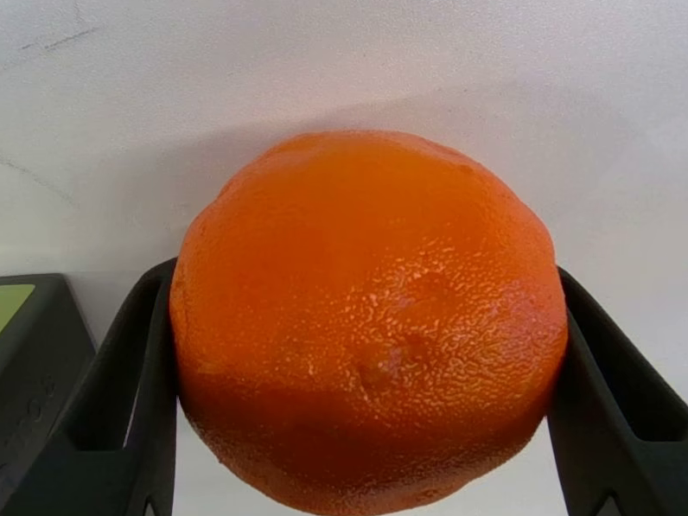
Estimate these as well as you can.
Please report the distance between the lens and the orange located at 366,321. Give it in mm.
=> 79 mm, roughly.
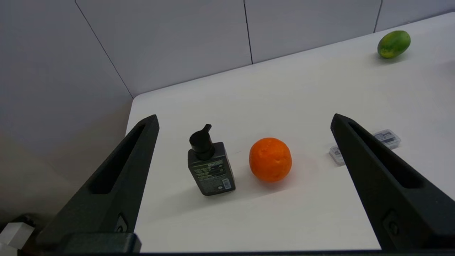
Please report the distance between the lens and the orange located at 271,159. Give it in mm.
=> 382 mm, roughly.
